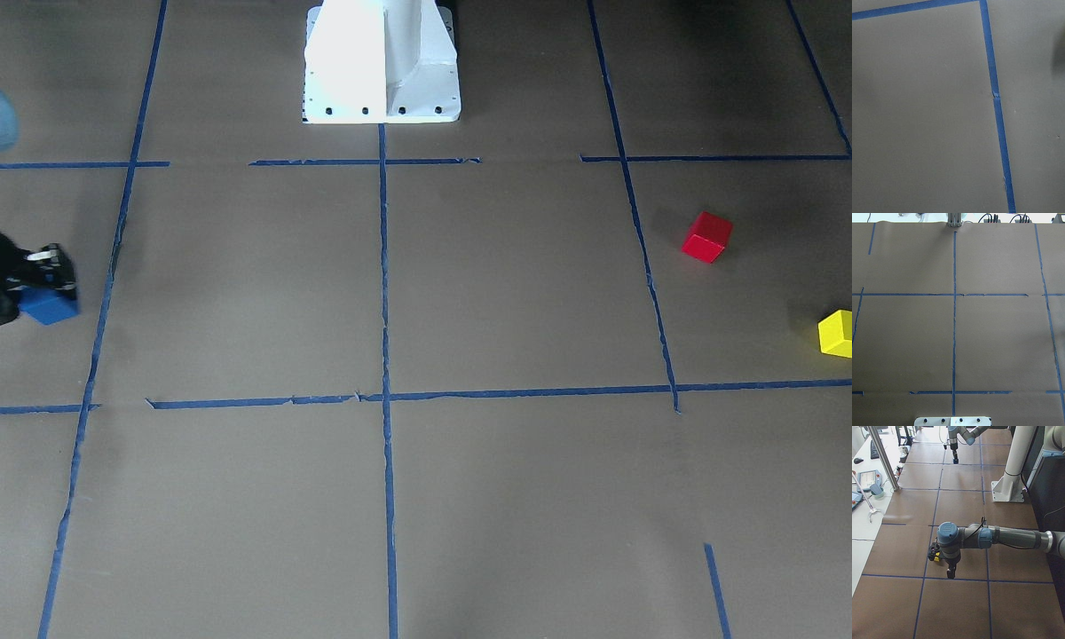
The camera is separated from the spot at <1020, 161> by 351 mm.
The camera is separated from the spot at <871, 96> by 363 mm.
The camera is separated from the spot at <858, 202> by 381 mm.
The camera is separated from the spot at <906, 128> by 362 mm.
